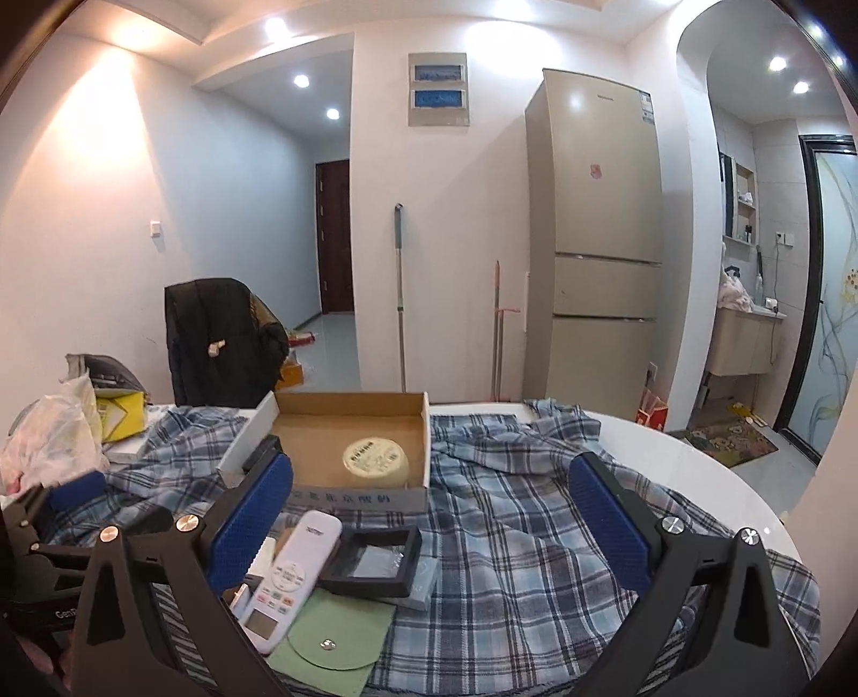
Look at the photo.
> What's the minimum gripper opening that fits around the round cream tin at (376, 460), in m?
Close to 0.069 metres.
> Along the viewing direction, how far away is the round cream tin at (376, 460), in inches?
12.9 inches or so.
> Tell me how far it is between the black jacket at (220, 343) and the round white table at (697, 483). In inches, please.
Looks like 66.0 inches.
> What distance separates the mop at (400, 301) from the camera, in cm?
Around 172.4 centimetres.
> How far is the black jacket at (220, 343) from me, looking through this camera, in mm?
Depth: 1312 millimetres.
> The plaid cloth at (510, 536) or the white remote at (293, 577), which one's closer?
The white remote, by the look of it.
